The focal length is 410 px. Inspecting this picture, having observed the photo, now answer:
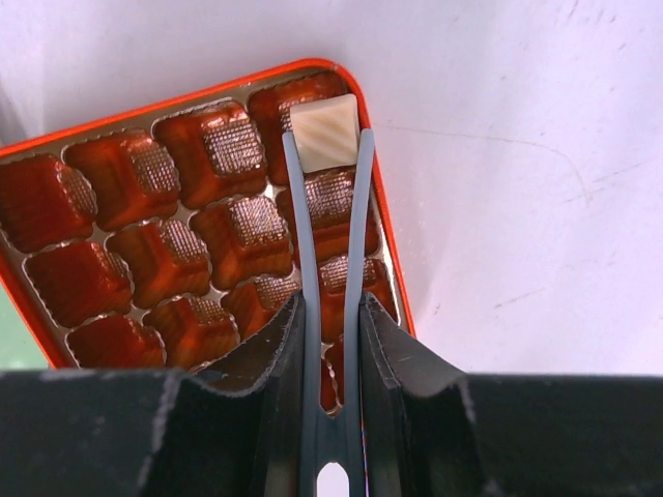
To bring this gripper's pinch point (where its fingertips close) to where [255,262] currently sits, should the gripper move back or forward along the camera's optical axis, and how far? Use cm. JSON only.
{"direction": "forward", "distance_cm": 5.2}

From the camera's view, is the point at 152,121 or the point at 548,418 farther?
the point at 152,121

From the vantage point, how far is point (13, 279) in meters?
0.191

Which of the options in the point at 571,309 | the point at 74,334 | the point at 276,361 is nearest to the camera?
the point at 276,361

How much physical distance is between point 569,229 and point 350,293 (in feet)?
0.591

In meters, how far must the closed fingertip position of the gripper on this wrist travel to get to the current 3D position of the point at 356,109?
0.071

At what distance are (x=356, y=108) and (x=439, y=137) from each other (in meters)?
0.088

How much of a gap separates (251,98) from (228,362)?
126mm

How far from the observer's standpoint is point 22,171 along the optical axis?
18.3 cm

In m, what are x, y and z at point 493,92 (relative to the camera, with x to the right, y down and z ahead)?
(0.085, -0.086, 0.217)

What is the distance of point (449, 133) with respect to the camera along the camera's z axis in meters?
0.224

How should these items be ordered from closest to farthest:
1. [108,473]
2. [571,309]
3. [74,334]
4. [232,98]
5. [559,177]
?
[108,473] → [232,98] → [74,334] → [559,177] → [571,309]

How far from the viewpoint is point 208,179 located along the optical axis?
0.613 ft

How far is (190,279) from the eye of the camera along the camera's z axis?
20.7 cm

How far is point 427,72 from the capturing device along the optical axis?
0.214m

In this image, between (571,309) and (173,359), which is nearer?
(173,359)

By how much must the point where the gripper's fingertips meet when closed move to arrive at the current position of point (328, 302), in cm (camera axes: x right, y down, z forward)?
(-0.2, 1.0, 6.3)

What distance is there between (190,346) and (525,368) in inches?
8.68

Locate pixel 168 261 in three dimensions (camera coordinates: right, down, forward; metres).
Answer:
(-0.084, 0.005, 0.203)

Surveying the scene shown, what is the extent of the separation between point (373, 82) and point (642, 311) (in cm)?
22.9

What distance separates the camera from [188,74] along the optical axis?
8.39 inches

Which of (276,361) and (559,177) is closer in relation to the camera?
(276,361)

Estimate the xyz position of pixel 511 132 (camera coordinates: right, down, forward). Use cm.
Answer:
(9.8, -6.6, 22.5)

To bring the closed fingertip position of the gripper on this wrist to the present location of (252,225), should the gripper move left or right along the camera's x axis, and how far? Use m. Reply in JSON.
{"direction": "left", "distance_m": 0.039}

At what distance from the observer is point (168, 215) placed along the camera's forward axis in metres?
0.190

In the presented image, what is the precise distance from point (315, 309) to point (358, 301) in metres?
0.015

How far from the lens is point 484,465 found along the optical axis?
0.098 ft
